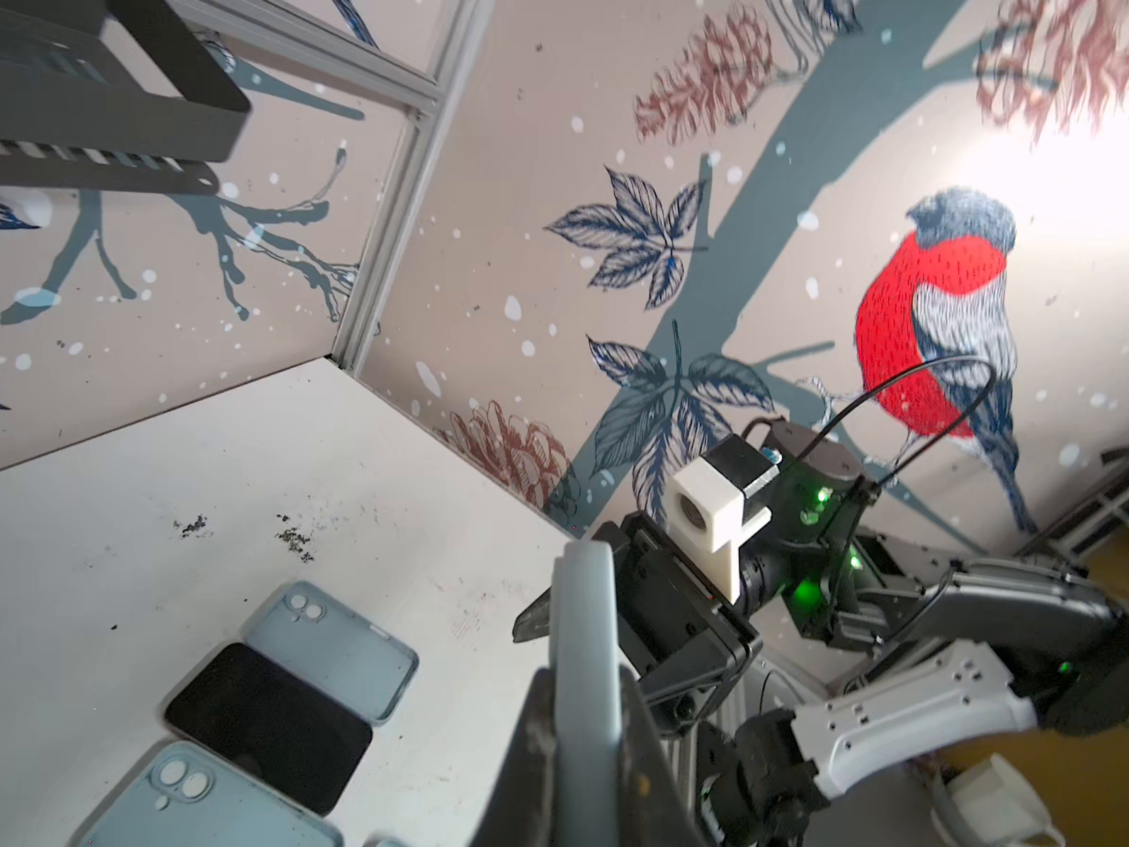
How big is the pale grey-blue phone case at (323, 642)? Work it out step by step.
Actual span ~ 15.0 cm
Endpoints: (269, 607), (402, 693)
Span in pixels = sqrt((402 - 269)**2 + (693 - 607)**2) = 158 px
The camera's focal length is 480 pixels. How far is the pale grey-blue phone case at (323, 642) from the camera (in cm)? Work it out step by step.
Distance from the camera = focal length * actual span / span in pixels = 480 * 15.0 / 158 = 45.6 cm
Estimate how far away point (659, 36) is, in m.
0.567
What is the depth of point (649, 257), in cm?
65.1
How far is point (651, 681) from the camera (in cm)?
22.6
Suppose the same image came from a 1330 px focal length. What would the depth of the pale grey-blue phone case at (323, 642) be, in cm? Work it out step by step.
Distance from the camera = focal length * actual span / span in pixels = 1330 * 15.0 / 158 = 126.3 cm
